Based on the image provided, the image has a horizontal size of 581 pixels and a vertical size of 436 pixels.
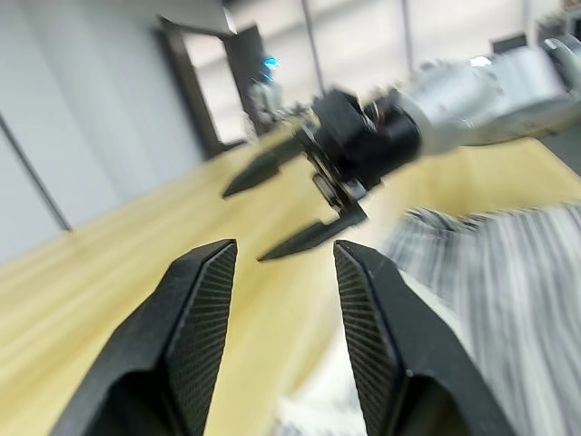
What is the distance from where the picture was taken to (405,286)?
68 mm

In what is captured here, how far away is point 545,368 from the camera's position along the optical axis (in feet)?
0.514

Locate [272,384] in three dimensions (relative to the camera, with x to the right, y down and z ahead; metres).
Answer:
(-0.014, 0.108, 0.198)

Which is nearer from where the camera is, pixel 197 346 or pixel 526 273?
pixel 197 346

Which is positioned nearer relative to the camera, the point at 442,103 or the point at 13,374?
the point at 442,103

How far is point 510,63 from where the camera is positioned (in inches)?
8.73

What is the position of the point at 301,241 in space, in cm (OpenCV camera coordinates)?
(0.8, 0.5, 20.8)

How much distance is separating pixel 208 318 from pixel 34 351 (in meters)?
0.388

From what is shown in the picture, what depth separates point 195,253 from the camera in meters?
0.081

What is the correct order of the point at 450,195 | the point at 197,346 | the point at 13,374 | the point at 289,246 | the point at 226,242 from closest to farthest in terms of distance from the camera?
1. the point at 197,346
2. the point at 226,242
3. the point at 289,246
4. the point at 13,374
5. the point at 450,195

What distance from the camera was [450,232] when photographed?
0.996 ft

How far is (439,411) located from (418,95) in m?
0.242

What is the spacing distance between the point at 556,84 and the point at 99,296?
0.569 meters

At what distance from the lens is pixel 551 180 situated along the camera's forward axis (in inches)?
13.88

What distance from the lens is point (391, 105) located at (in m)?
0.233

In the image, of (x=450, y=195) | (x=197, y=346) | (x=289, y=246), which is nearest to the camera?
(x=197, y=346)

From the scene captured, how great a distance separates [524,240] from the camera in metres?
0.260

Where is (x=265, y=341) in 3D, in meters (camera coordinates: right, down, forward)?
(-0.023, 0.092, 0.237)

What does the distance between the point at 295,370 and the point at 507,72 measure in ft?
0.951

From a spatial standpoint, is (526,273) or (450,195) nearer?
(526,273)

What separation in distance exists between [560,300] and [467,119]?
152 millimetres

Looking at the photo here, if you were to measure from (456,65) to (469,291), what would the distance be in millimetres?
185

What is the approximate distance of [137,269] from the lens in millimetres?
459
